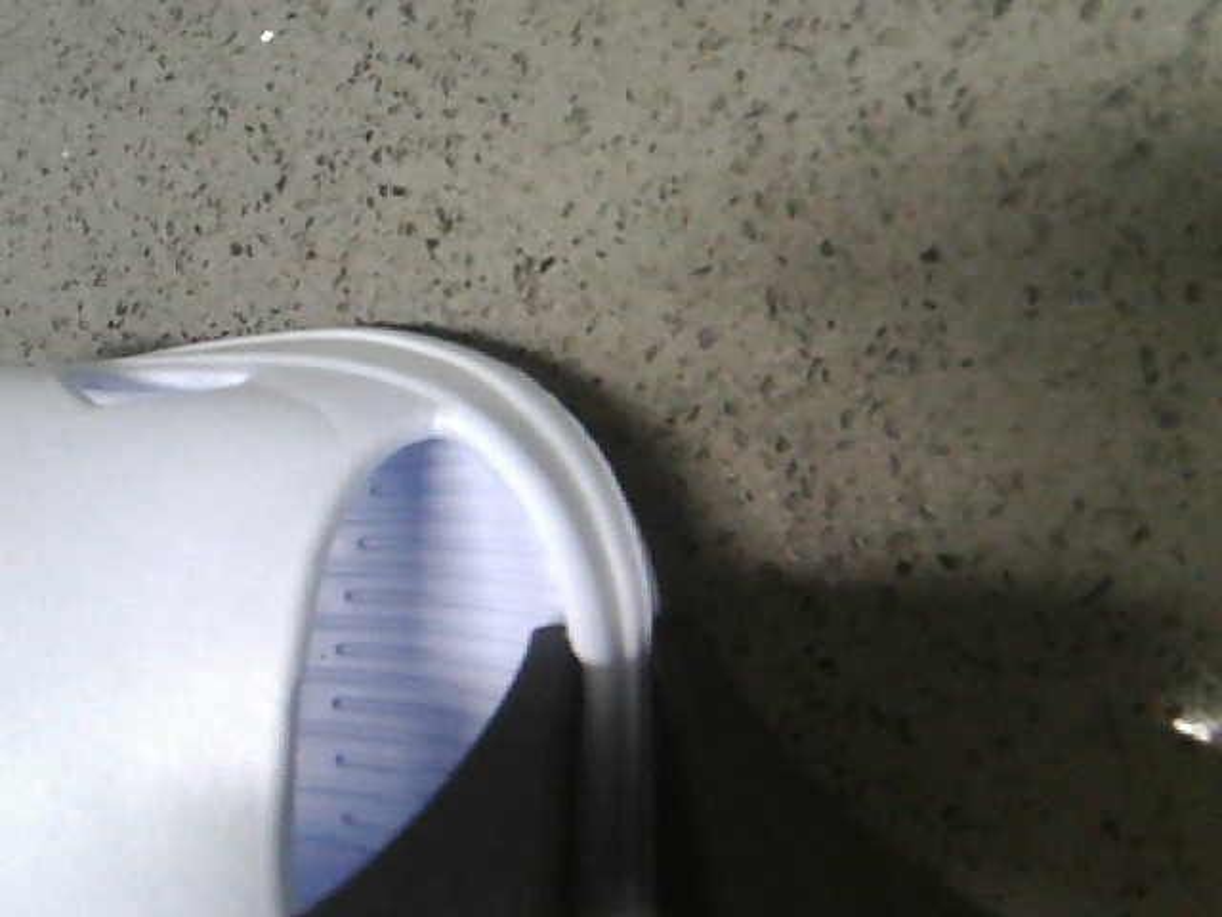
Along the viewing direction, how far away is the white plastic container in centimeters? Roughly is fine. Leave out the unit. 12
